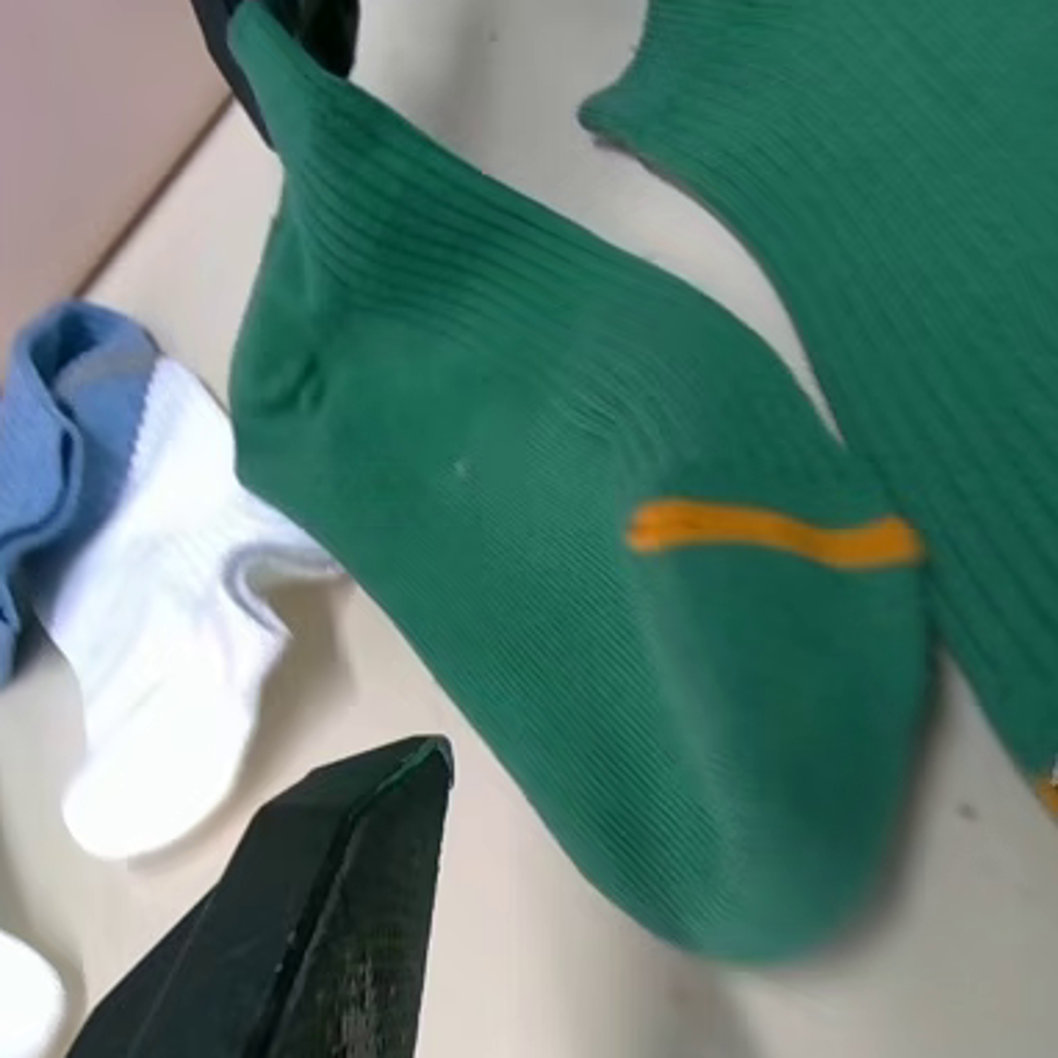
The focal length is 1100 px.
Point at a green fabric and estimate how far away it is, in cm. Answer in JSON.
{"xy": [466, 386], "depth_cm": 19.8}
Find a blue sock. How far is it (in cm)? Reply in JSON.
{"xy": [84, 358], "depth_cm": 32.5}
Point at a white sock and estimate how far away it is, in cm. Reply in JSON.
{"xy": [156, 619], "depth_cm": 24.9}
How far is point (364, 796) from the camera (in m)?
0.080
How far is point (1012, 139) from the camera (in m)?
0.136
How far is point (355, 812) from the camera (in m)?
0.077
